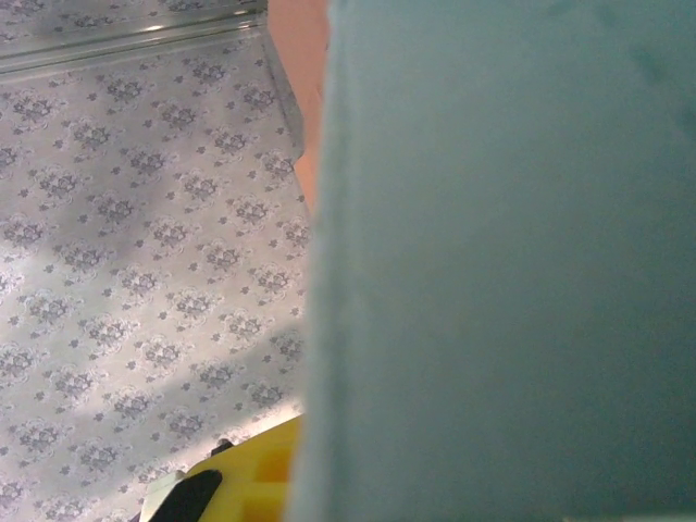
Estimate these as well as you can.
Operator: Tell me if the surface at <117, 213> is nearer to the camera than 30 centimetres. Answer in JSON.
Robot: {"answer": false}
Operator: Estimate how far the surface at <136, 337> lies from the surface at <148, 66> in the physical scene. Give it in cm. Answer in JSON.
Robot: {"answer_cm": 41.9}
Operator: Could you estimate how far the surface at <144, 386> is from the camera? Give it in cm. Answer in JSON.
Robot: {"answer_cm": 64.2}
